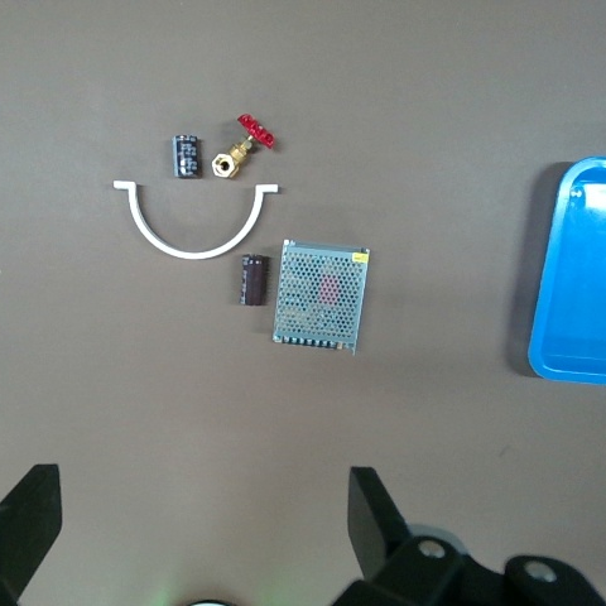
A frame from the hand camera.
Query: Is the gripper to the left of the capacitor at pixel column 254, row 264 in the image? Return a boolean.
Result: true
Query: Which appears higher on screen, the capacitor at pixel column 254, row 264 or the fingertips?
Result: the capacitor at pixel column 254, row 264
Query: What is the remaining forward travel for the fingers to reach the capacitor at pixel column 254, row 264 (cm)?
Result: about 43.7cm
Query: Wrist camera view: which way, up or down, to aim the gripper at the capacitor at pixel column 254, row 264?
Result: up
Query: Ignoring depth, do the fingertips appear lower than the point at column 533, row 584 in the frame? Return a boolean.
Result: false
